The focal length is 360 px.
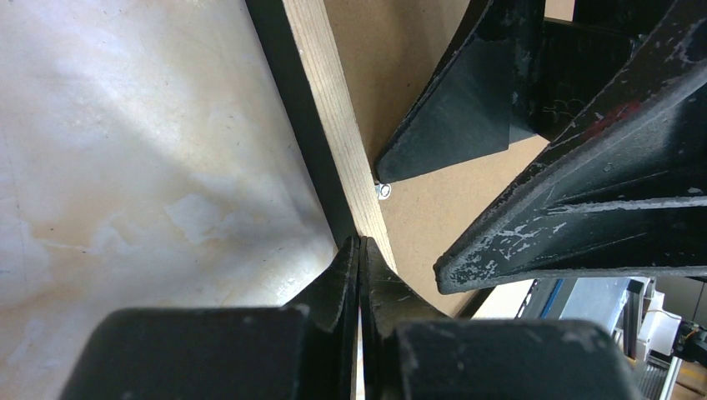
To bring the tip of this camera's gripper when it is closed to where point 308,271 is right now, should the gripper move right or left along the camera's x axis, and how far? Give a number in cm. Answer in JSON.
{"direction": "left", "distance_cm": 2.3}

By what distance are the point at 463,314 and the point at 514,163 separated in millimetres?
112

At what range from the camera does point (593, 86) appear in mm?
130

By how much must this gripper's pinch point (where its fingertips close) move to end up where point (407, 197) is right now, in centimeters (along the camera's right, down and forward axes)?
(2.4, -2.0, 3.2)

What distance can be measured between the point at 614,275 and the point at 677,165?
33mm

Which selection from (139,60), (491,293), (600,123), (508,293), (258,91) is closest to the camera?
(600,123)

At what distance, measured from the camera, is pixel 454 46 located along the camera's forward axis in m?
0.142

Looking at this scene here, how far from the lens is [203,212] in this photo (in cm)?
12.3

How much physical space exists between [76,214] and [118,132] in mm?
26

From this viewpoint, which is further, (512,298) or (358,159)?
(512,298)

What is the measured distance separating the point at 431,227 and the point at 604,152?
0.121 metres

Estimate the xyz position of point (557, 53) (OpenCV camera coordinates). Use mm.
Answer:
(78, -57, 140)

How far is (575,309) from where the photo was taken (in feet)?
1.664

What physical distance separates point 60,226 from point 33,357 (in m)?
0.038

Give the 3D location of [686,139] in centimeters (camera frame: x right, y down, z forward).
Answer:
(8.0, -1.5, 8.7)

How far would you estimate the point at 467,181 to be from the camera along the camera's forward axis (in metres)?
0.216

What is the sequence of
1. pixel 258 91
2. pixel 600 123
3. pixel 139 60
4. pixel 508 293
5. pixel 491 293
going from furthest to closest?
pixel 508 293 → pixel 491 293 → pixel 258 91 → pixel 139 60 → pixel 600 123

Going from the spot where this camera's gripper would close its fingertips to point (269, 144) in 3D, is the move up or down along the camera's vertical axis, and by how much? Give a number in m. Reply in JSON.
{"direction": "up", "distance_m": 0.040}

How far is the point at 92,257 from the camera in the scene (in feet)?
0.339

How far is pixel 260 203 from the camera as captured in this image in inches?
5.40

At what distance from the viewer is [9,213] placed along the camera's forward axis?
8.9cm

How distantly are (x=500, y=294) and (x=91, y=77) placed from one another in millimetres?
305

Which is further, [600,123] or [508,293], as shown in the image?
[508,293]

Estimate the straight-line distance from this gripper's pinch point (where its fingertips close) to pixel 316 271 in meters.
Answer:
0.028

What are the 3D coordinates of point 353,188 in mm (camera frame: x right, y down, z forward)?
(-2, -4, 140)

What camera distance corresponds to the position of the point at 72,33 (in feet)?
0.295

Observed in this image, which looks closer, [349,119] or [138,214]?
[138,214]
